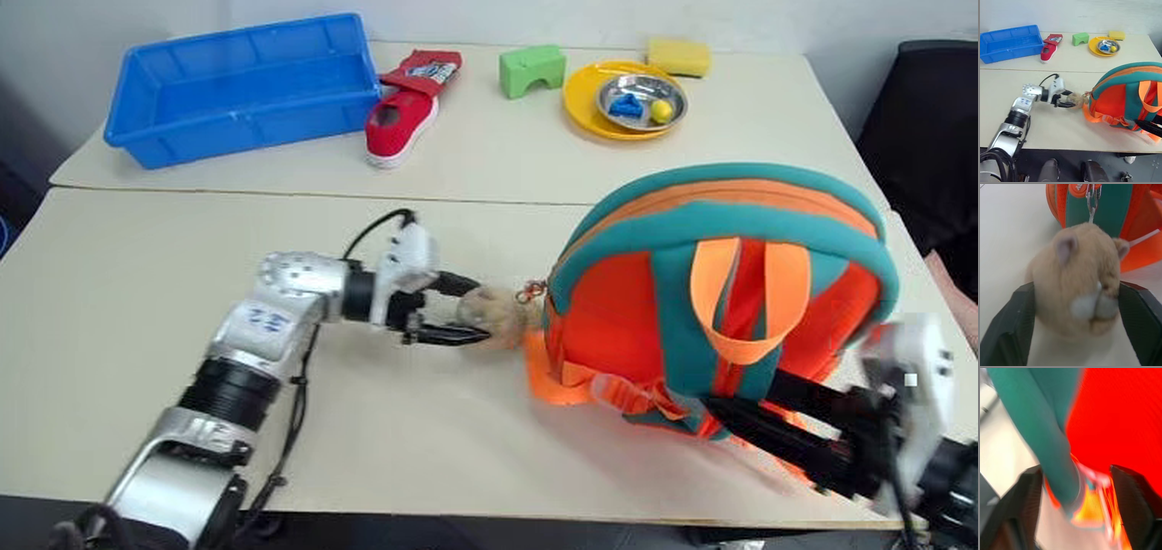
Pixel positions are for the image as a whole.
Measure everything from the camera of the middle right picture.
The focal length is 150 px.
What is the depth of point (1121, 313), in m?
0.085
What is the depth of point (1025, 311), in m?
0.070
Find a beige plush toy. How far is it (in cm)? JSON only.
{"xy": [1078, 275], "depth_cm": 8.0}
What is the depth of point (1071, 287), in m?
0.078
